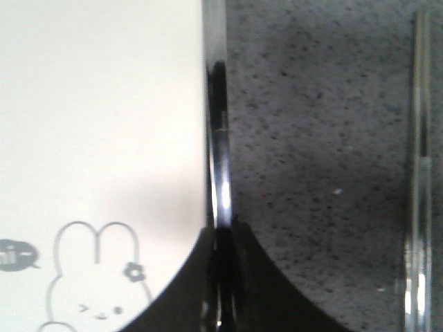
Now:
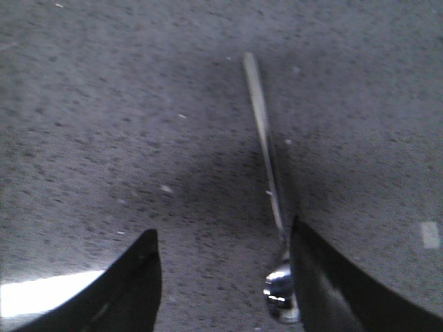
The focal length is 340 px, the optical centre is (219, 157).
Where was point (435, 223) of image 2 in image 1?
out of view
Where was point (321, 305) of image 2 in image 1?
on the gripper
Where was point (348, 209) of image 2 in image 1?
out of view
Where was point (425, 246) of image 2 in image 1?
out of view
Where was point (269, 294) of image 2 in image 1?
out of view
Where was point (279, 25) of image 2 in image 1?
out of view
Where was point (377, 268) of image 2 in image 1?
out of view
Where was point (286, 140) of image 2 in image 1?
out of view
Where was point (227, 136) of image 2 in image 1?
out of view
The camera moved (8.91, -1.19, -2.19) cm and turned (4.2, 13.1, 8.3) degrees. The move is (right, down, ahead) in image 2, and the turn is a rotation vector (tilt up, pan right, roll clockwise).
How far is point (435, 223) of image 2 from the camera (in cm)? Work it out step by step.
In image 1: out of view, so can't triangulate
Depth ~ 24.4 cm
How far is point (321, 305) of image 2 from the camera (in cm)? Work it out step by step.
In image 1: it moves with the camera, so can't triangulate
Depth ~ 8.5 cm
